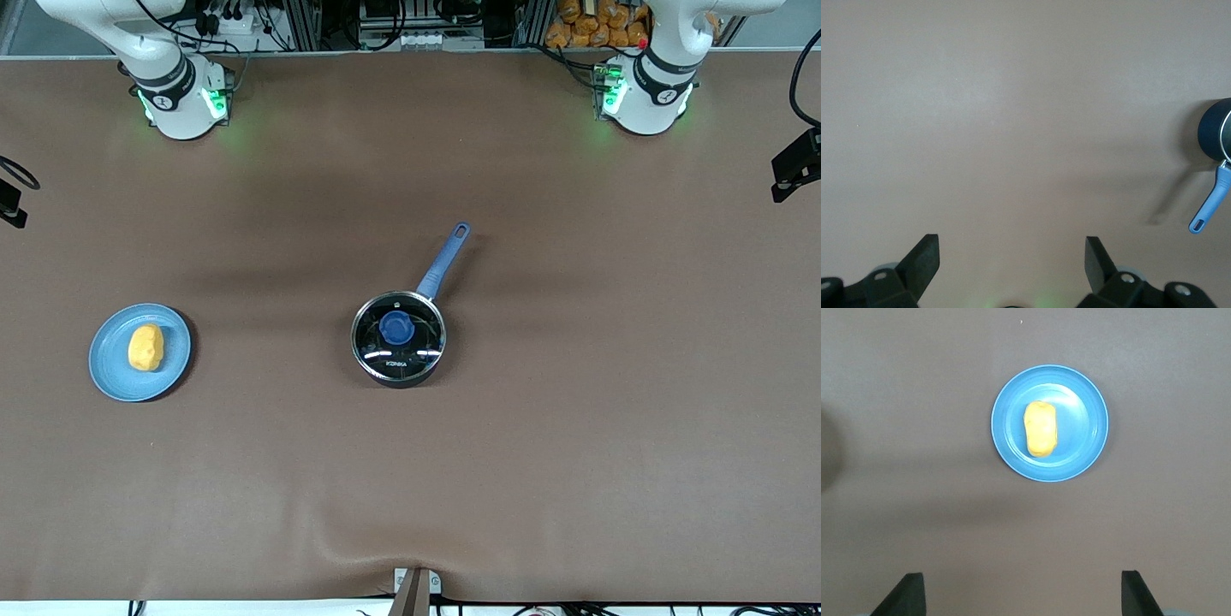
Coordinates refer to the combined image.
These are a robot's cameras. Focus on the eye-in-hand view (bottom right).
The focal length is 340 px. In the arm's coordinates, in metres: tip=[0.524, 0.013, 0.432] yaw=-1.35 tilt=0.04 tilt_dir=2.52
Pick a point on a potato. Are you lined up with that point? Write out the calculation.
Potato: at (1040, 430)
Where the gripper would land: (1044, 456)
Gap right in the image: about -0.004 m
Gap up in the image: about 0.045 m
Image right, in the arm's axes = (cos(yaw), sin(yaw)) = (cos(-1.35), sin(-1.35)) = (0.219, -0.976)
Image up, in the arm's axes = (-sin(yaw), cos(yaw)) = (0.976, 0.219)
Move = gap right * image right + gap up * image up = -0.004 * (0.219, -0.976) + 0.045 * (0.976, 0.219) = (0.043, 0.014) m
Goal = tip + move = (0.524, 0.013) + (0.043, 0.014) = (0.567, 0.027) m
Distance to move = sqrt(0.043^2 + 0.014^2) = 0.045 m
Lined up (within 0.02 m)? 0.045 >= 0.02, so no
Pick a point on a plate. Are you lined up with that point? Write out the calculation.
Plate: at (1081, 419)
Where the gripper would land: (1044, 456)
Gap right in the image: about 0.066 m
Gap up in the image: about 0.059 m
Image right, in the arm's axes = (cos(yaw), sin(yaw)) = (cos(-1.35), sin(-1.35)) = (0.219, -0.976)
Image up, in the arm's axes = (-sin(yaw), cos(yaw)) = (0.976, 0.219)
Move = gap right * image right + gap up * image up = 0.066 * (0.219, -0.976) + 0.059 * (0.976, 0.219) = (0.072, -0.051) m
Goal = tip + move = (0.524, 0.013) + (0.072, -0.051) = (0.596, -0.038) m
Distance to move = sqrt(0.072^2 + (-0.051)^2) = 0.088 m
Lined up (within 0.02 m)? 0.088 >= 0.02, so no
